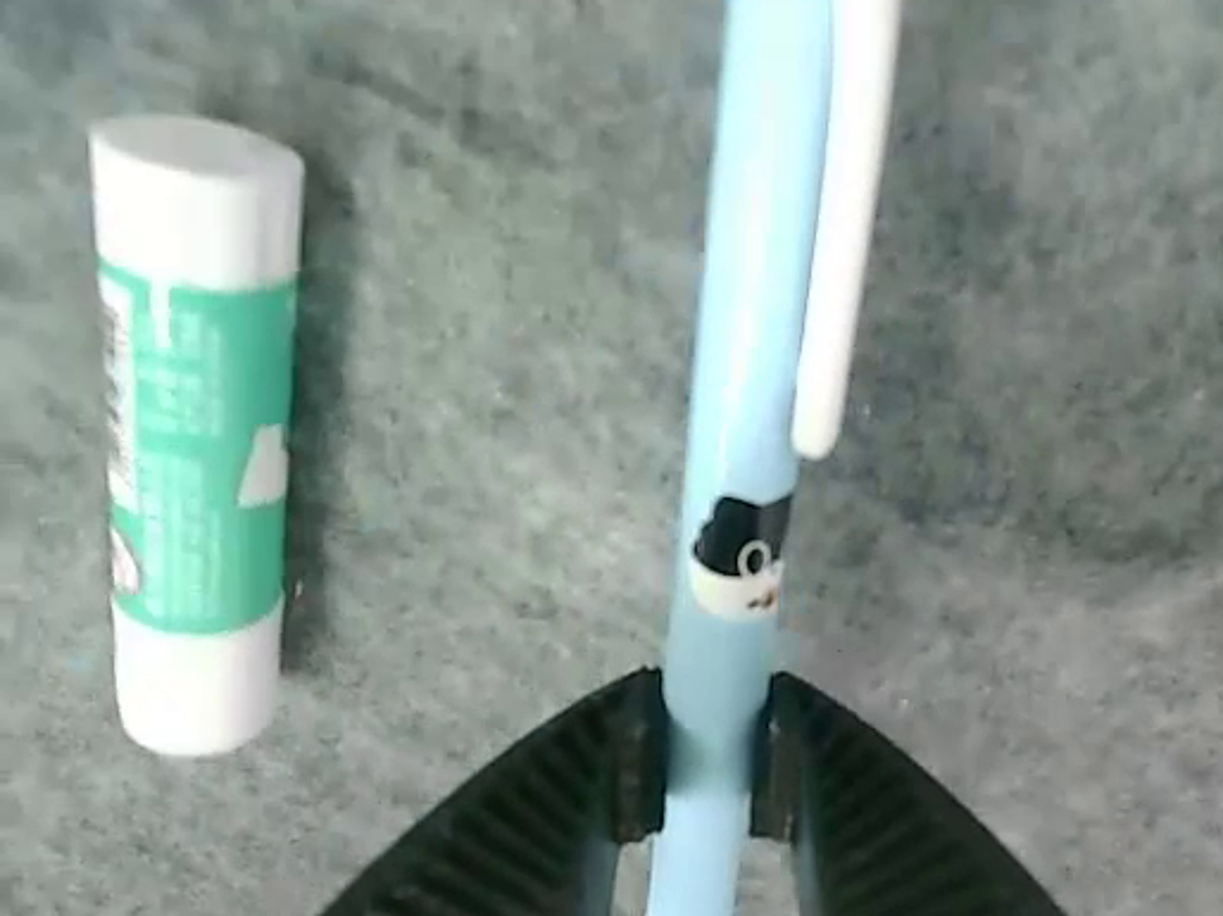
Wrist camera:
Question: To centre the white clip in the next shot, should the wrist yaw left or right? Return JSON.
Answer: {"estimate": "right"}

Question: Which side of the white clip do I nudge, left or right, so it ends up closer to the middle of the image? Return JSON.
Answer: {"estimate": "right"}

